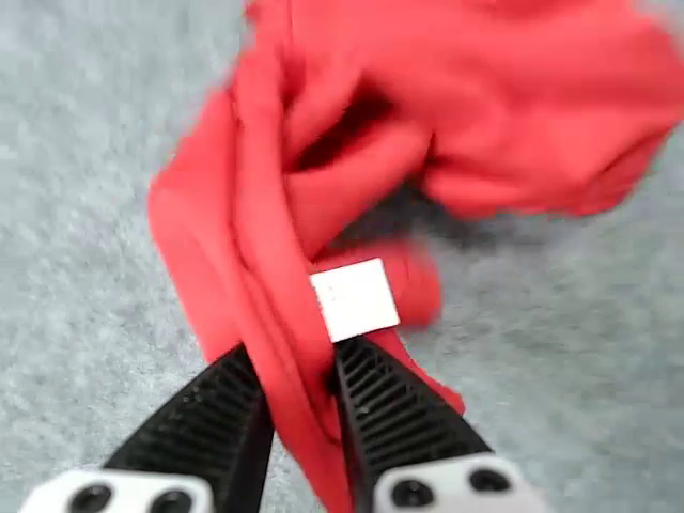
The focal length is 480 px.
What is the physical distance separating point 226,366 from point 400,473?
0.158 feet

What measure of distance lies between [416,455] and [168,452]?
0.138ft

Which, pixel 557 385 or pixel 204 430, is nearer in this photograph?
pixel 204 430

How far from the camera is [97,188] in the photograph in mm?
232

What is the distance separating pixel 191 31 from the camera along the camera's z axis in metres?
0.23

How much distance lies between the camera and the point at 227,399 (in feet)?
0.32

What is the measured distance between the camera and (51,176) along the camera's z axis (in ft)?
0.77

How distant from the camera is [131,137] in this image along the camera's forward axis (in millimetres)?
230

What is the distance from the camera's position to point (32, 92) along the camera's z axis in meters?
0.24

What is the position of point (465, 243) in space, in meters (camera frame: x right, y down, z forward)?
(0.059, -0.003, 0.209)

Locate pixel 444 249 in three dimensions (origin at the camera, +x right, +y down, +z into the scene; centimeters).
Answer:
(5.0, -0.1, 21.0)

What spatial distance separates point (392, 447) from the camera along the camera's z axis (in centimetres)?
8.4

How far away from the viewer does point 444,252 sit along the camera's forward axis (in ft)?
0.69

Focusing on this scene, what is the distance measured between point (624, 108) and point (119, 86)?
20.8 cm

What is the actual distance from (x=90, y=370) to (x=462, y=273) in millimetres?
179

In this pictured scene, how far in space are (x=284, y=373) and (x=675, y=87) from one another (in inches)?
5.50

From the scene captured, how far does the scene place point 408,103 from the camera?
0.489 ft

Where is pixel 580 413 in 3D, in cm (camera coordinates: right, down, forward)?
(10.5, 6.7, 20.3)

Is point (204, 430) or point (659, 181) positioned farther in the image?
point (659, 181)

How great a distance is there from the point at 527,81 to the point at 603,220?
8.8 centimetres

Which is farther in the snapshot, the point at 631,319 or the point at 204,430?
the point at 631,319
